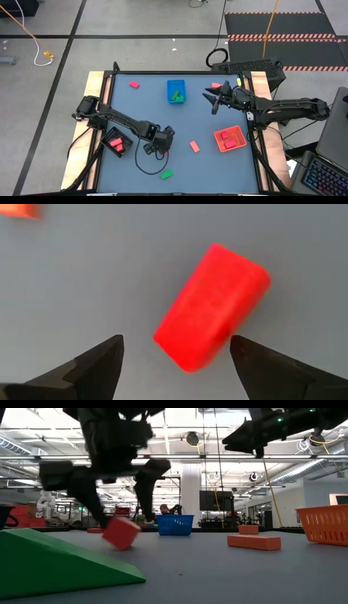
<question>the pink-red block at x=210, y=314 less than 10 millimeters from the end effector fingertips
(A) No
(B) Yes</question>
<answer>A</answer>
